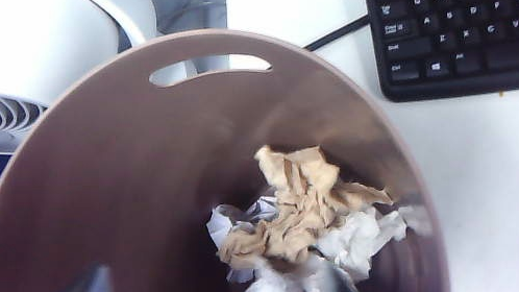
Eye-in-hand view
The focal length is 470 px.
Q: Do I correct left or right to get aligned with the white fan at (x=21, y=14)?
A: left
Q: Do I correct left or right to get aligned with the black keyboard at (x=474, y=3)?
A: right
Q: Forward gap along the gripper's axis between gripper tips and the black keyboard at (x=474, y=3)?
A: about 312 mm
